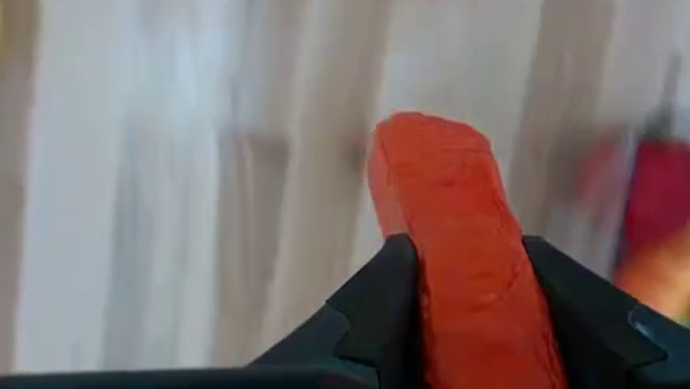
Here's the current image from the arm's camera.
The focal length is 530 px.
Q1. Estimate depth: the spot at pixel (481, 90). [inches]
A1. approximately 11.9 in

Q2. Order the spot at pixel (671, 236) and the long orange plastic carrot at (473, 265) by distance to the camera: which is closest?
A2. the long orange plastic carrot at (473, 265)

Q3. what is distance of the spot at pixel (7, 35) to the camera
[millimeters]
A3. approximately 288 mm

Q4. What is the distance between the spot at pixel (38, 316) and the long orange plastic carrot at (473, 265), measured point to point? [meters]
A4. approximately 0.302 m

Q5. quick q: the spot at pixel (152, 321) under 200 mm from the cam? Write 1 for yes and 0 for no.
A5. 0

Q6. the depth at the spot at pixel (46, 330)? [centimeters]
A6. approximately 32.0 cm

